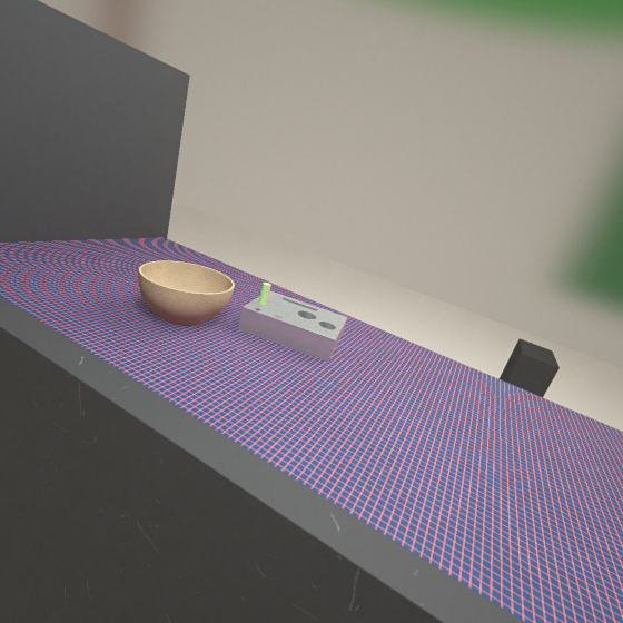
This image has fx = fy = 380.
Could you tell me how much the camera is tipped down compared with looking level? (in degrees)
19 degrees.
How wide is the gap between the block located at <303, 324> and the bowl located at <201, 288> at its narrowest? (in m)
0.03 metres.
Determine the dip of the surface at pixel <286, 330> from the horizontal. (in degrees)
90 degrees.
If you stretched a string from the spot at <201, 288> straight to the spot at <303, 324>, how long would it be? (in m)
0.22 metres.
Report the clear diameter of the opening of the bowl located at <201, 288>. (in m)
0.15 metres.
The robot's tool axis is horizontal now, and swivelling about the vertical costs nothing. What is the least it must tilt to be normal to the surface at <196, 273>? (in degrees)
7 degrees.
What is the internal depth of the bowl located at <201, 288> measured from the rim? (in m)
0.07 metres.
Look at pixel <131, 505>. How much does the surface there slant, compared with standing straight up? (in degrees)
0 degrees.
